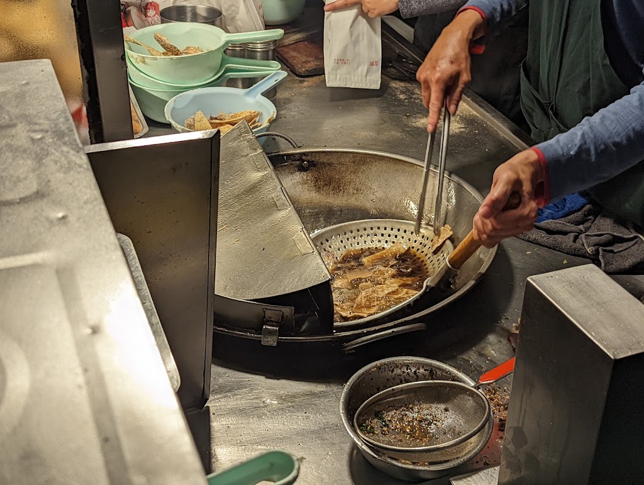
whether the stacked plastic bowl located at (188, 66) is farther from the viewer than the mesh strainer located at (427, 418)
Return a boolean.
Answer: true
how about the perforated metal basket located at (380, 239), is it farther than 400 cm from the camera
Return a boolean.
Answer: false
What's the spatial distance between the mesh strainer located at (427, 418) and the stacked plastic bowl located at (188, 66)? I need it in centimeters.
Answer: approx. 89 cm
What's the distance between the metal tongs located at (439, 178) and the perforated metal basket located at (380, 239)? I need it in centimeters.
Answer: approx. 16 cm
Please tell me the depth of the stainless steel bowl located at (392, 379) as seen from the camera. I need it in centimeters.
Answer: approx. 130 cm
